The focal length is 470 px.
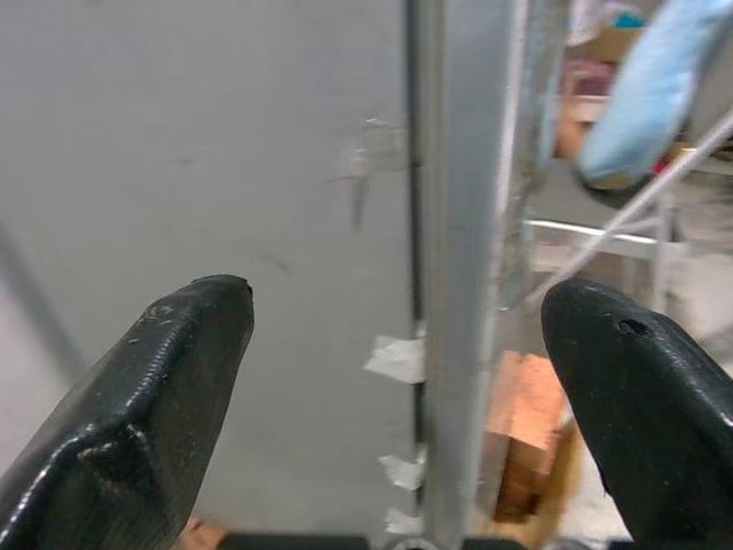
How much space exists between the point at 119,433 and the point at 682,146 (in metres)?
1.139

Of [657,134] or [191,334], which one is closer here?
[191,334]

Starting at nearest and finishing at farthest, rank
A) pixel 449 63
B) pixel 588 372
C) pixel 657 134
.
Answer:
pixel 588 372, pixel 449 63, pixel 657 134

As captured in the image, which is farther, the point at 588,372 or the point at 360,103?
the point at 360,103

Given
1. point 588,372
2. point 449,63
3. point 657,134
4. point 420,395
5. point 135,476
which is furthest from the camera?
point 657,134

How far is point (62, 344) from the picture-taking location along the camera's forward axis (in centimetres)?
61.3

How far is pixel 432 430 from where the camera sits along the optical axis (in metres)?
0.369

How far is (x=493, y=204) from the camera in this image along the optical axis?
24.1cm

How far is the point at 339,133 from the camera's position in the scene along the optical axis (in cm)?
24.3

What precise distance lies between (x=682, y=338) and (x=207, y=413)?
0.248 feet

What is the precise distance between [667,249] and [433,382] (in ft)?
2.679

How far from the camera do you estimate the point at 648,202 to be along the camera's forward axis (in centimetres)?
87.2

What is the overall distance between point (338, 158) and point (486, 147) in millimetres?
78

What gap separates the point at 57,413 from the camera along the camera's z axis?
60mm

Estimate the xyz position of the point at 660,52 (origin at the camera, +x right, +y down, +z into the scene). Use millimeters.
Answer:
(632, -481, 1012)

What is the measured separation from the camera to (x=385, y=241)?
0.276 meters

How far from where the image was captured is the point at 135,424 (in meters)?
0.058

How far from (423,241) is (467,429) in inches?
6.64

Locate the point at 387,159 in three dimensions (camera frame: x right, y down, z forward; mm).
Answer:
(9, -59, 245)

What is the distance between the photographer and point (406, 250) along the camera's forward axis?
10.87 inches

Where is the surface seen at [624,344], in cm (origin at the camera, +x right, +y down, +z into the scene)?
(4.1, 1.1, 7.4)

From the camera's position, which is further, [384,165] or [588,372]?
[384,165]

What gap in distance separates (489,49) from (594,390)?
0.166 meters
